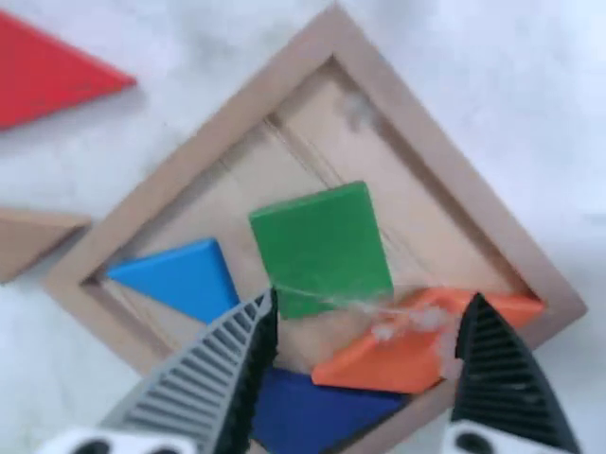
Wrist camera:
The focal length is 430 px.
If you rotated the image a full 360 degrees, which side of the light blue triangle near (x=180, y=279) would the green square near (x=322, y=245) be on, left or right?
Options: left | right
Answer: right
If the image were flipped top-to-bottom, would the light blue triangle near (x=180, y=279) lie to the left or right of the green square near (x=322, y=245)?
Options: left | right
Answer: left
